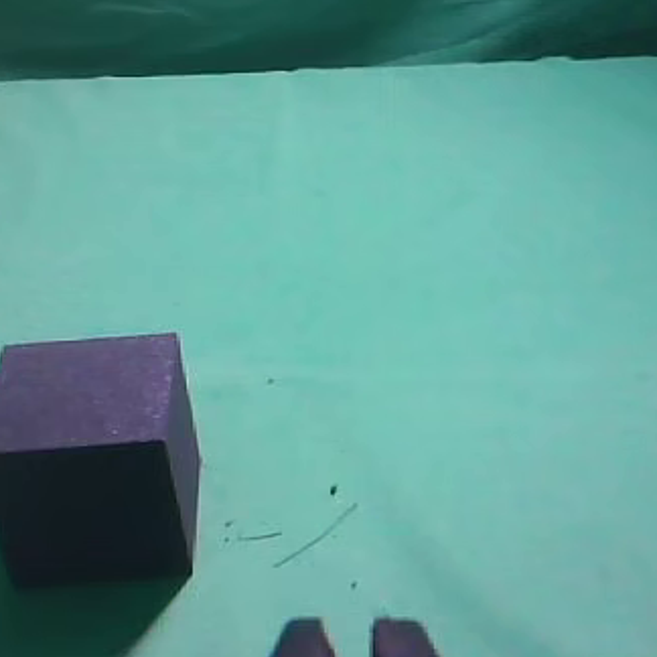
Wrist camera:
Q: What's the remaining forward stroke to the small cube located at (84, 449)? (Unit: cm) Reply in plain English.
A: The forward offset of the small cube located at (84, 449) from the gripper's fingertips along the approach axis is 14.9 cm.
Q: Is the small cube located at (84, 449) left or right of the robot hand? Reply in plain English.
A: To grasp the small cube located at (84, 449), the jaws have to slide left.
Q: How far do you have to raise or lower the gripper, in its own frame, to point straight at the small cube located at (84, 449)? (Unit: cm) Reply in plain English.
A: The gripper's vertical error to the small cube located at (84, 449), expressed in its own frame, is 5.3 cm down.
